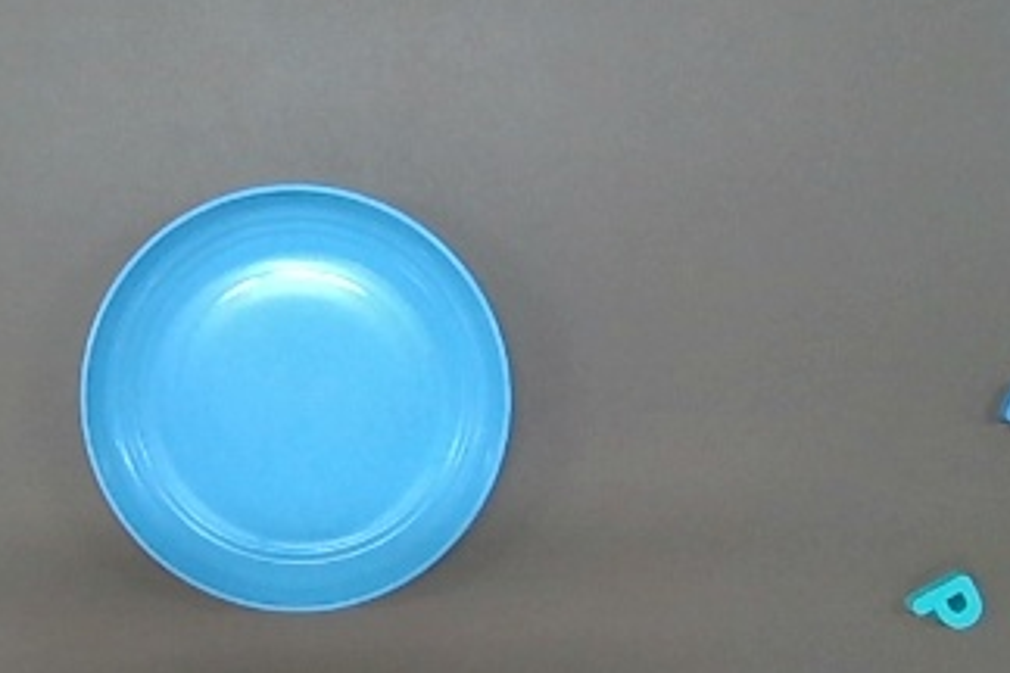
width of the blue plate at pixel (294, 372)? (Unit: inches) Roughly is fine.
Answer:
8 in
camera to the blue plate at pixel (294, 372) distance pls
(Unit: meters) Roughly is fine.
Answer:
Estimated at 0.57 m.
